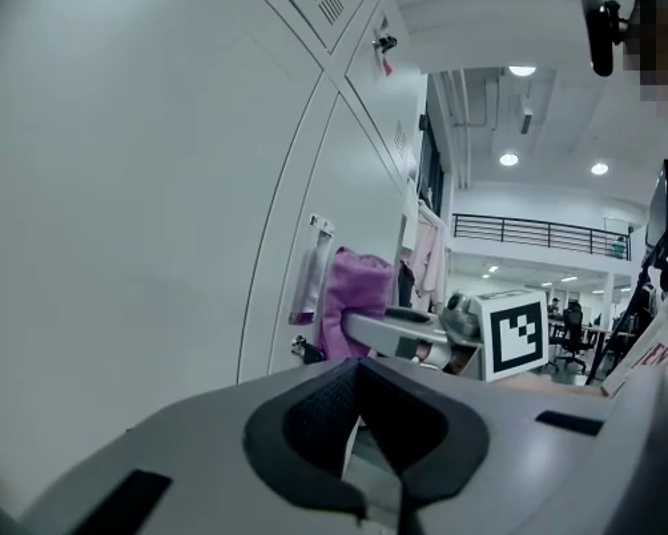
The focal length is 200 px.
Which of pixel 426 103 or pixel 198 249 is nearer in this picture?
pixel 198 249

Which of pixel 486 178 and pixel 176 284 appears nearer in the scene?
pixel 176 284

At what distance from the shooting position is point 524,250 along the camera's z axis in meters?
4.828

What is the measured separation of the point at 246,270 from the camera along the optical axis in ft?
0.471

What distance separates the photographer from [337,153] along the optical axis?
20.7 cm

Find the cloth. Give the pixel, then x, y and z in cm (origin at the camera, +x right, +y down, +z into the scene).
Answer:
[359, 298], at (2.4, 3.0, 19.0)

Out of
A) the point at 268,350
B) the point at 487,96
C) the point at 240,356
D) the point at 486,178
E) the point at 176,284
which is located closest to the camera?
the point at 176,284

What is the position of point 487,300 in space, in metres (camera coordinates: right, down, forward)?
(0.123, 0.027, 0.134)

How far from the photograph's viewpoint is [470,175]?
216.78 inches

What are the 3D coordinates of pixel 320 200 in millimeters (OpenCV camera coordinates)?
(-15, -68, 197)

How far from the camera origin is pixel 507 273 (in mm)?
5767

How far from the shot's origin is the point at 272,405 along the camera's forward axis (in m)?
0.065

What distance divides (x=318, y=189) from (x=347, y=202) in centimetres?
5.8

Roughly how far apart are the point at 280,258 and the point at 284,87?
14.5 cm

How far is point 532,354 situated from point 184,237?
269 millimetres

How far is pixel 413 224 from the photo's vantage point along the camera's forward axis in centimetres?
110.3

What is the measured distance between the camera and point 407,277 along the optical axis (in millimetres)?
1036

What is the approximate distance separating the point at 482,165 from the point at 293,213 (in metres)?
7.639
